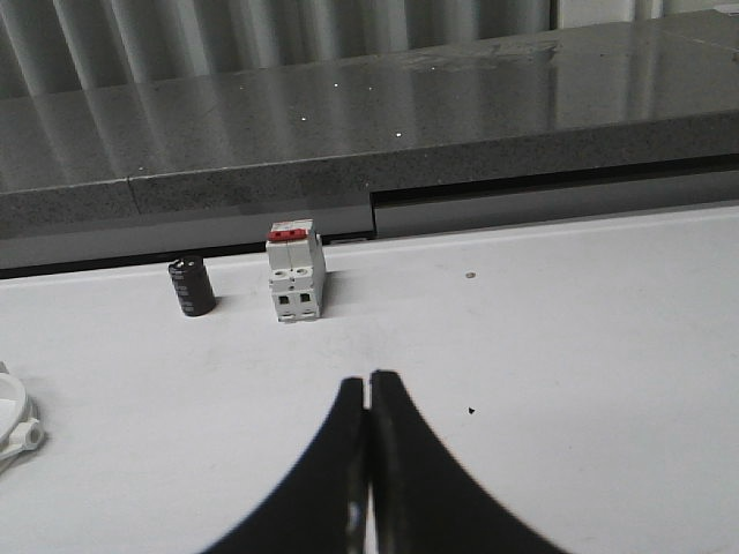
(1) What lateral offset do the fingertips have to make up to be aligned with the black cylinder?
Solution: 15.3 centimeters to the left.
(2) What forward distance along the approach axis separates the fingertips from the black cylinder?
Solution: 34.2 centimeters.
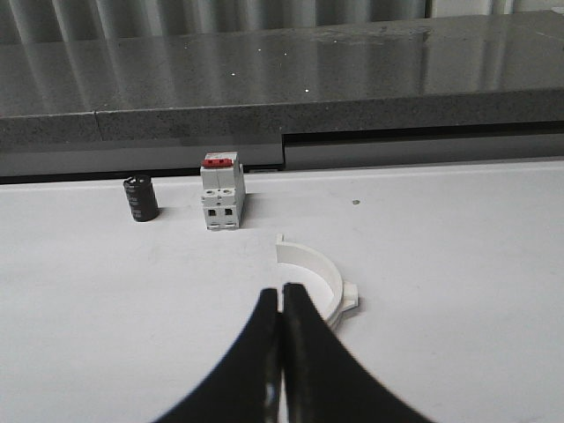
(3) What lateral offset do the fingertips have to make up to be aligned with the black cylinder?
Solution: 15.7 centimeters to the left.
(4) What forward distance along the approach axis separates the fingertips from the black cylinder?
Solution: 34.5 centimeters.
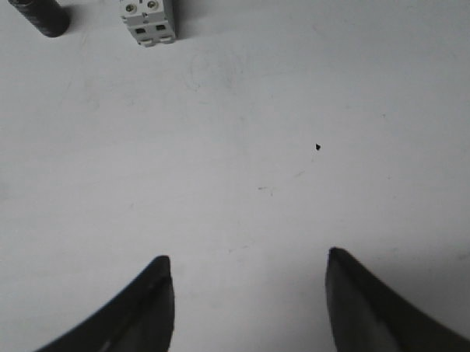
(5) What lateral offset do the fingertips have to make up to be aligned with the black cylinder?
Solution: 17.5 centimeters to the left.
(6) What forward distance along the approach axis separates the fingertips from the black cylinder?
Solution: 25.5 centimeters.
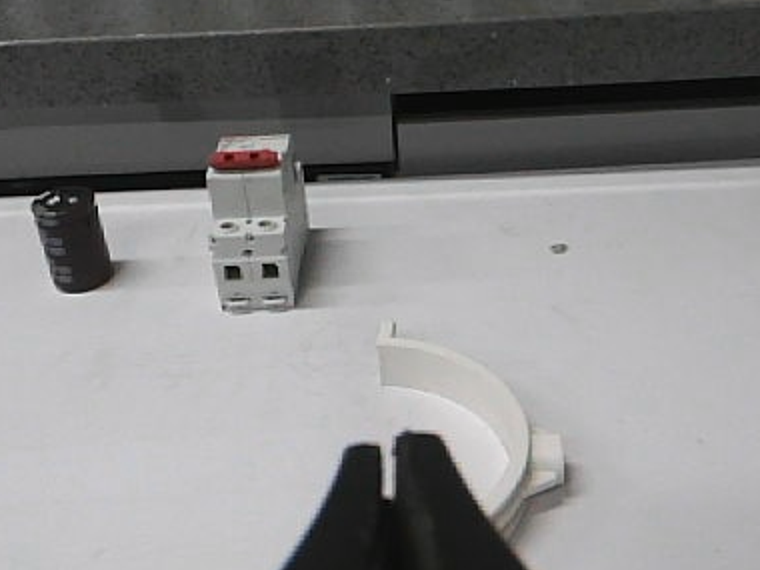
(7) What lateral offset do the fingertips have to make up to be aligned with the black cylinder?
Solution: 15.7 centimeters to the left.
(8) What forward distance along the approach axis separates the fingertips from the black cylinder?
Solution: 34.5 centimeters.
